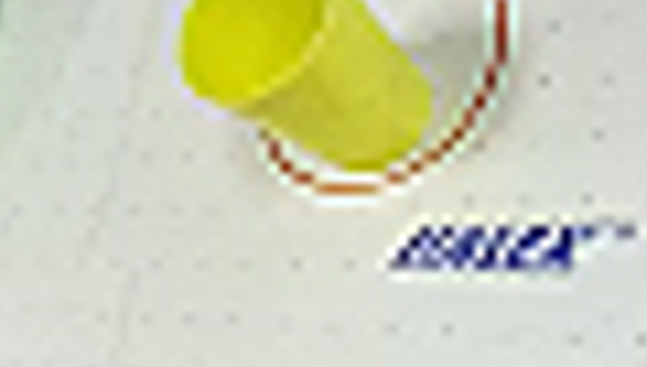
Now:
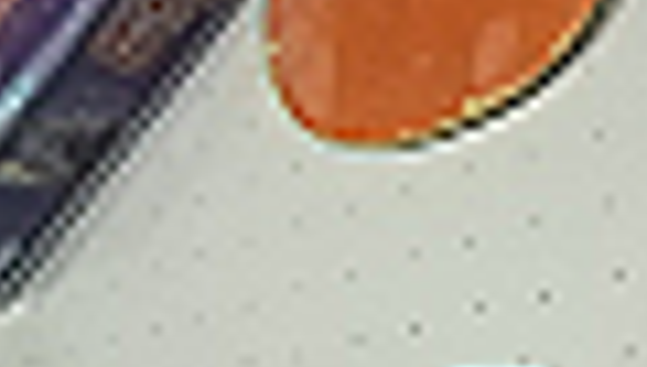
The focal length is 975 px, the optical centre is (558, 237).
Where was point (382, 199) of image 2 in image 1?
out of view
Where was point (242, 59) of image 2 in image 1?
out of view
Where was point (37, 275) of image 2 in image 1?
out of view
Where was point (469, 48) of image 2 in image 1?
out of view
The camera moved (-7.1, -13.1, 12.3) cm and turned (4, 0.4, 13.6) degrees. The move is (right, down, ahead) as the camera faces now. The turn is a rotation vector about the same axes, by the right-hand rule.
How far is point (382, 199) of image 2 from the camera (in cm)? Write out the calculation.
In image 1: out of view, so can't triangulate
Depth ≈ 36.5 cm
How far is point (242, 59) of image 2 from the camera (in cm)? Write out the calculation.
In image 1: out of view, so can't triangulate
Depth ≈ 42.6 cm
